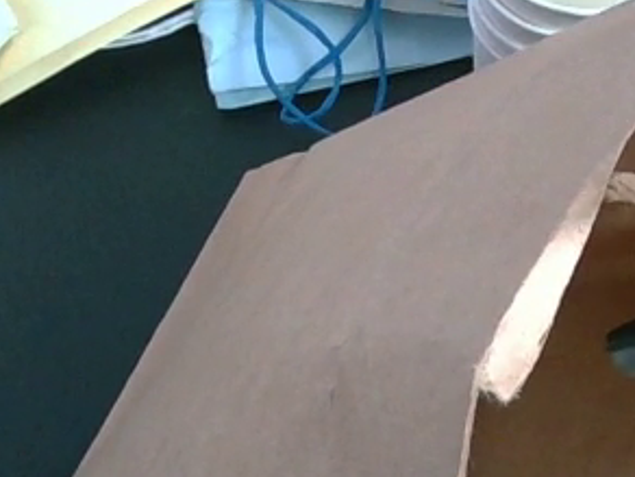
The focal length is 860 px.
What distance is there between the surface at 381,77 and the surface at 222,3, in inches? Return JSON.
Answer:
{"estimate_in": 4.2}
Is it the case that the surface at 14,166 lies farther from the camera than the surface at 407,465? Return JSON.
Answer:
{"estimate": true}
From this vantage point, how far off is the surface at 342,11, in inches? Return JSON.
Answer:
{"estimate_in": 20.5}
How far is the surface at 396,70 from where the picture was taken, in inches? Return JSON.
Answer:
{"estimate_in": 20.4}
